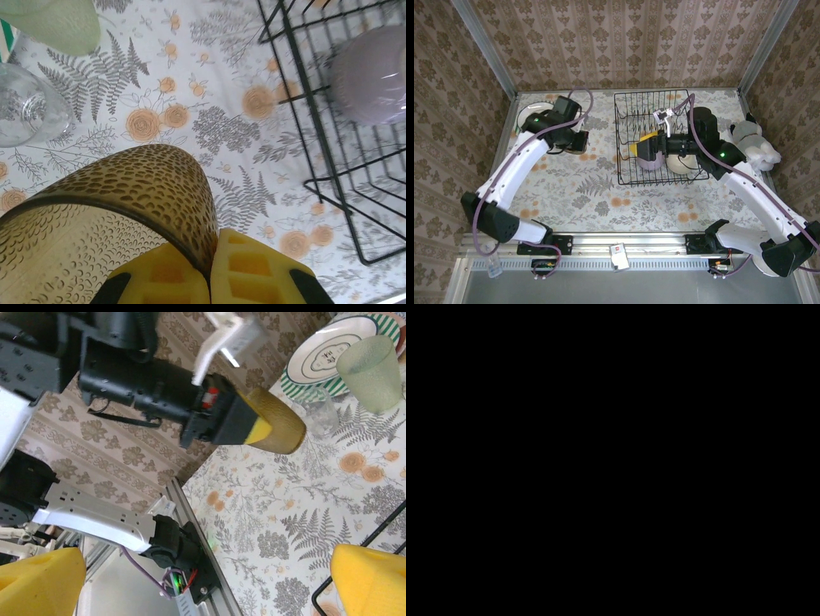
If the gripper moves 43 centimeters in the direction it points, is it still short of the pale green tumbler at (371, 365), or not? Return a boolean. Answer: false
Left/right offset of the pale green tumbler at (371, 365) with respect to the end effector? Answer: Around 25.7 centimeters to the right.
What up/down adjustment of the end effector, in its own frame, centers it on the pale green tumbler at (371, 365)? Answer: 5.0 centimeters up.
